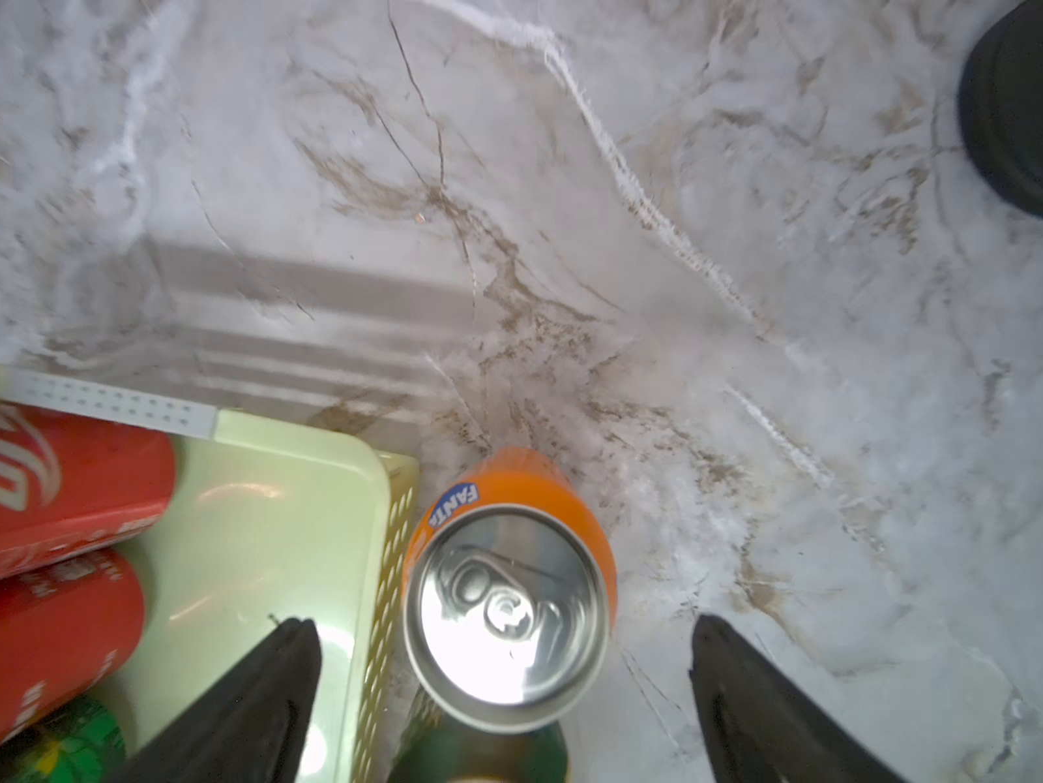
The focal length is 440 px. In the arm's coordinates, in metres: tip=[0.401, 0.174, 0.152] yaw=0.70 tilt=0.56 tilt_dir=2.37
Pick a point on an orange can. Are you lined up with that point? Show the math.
Orange can: at (508, 572)
Going straight down, the gripper lands at: (513, 600)
Error right in the image ≈ -0.002 m
Error up in the image ≈ 0.007 m
Image right, in the arm's axes = (cos(yaw), sin(yaw)) = (cos(0.70), sin(0.70)) = (0.765, 0.644)
Image up, in the arm's axes = (-sin(yaw), cos(yaw)) = (-0.644, 0.765)
Move = error right × image right + error up × image up = -0.002 × (0.765, 0.644) + 0.007 × (-0.644, 0.765) = (-0.006, 0.004) m
Goal = tip + move = (0.401, 0.174) + (-0.006, 0.004) = (0.395, 0.178) m
Distance to move = √((-0.006)² + 0.004²) = 0.007 m
Lined up (within 0.02 m)? 0.007 < 0.02, so yes
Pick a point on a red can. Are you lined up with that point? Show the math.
Red can: at (16, 487)
Going straight down, the gripper lands at: (513, 600)
Error right in the image ≈ -0.174 m
Error up in the image ≈ 0.022 m
Image right, in the arm's axes = (cos(yaw), sin(yaw)) = (cos(0.70), sin(0.70)) = (0.765, 0.644)
Image up, in the arm's axes = (-sin(yaw), cos(yaw)) = (-0.644, 0.765)
Move = error right × image right + error up × image up = -0.174 × (0.765, 0.644) + 0.022 × (-0.644, 0.765) = (-0.147, -0.095) m
Goal = tip + move = (0.401, 0.174) + (-0.147, -0.095) = (0.254, 0.079) m
Distance to move = √((-0.147)² + (-0.095)²) = 0.175 m
Lined up (within 0.02 m)? 0.175 ≥ 0.02, so no
